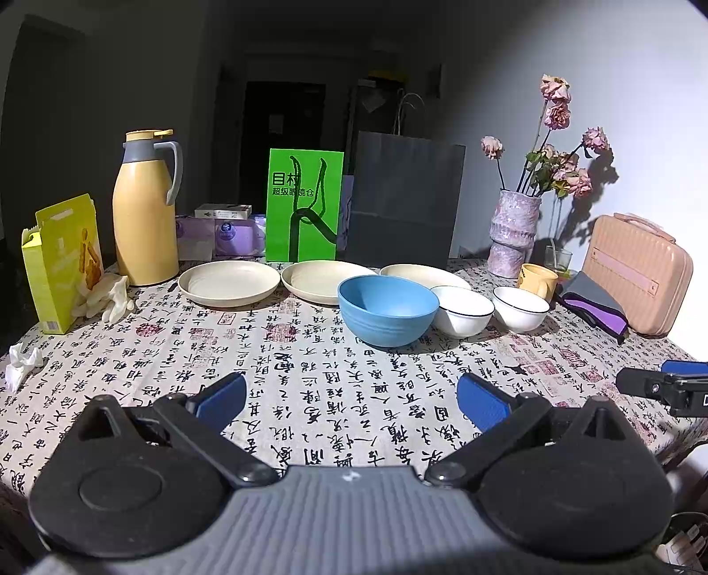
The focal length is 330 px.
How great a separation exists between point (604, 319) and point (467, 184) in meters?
1.445

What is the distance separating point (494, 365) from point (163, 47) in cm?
334.7

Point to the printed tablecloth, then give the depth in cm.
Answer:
(309, 376), 40.3 cm

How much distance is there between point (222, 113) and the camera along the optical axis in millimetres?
3338

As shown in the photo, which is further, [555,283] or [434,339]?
[555,283]

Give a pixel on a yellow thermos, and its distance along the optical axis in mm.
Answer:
[145,207], 532 mm

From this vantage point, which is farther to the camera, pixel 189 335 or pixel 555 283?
pixel 555 283

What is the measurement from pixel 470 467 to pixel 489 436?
0.048 feet

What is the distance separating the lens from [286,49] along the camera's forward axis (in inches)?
132.50

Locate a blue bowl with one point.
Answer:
(388, 308)

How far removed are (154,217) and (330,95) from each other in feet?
14.626

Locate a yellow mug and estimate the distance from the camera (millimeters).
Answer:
(537, 278), 666 millimeters

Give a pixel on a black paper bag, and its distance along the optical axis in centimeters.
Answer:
(402, 201), 76.2 centimeters

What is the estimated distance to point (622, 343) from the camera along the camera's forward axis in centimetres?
54.9

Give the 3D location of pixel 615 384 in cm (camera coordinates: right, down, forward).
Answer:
(42.8, 14.6, 39.8)

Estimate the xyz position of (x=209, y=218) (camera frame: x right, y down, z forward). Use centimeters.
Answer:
(-34.6, -18.5, 73.6)

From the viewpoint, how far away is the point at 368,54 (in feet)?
11.021

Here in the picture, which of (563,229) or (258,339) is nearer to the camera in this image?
(258,339)

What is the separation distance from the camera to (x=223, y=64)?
2824 millimetres

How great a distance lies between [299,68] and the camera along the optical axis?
3833 millimetres

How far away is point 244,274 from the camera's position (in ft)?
2.228

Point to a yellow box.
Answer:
[61,261]

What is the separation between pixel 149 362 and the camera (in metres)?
0.377
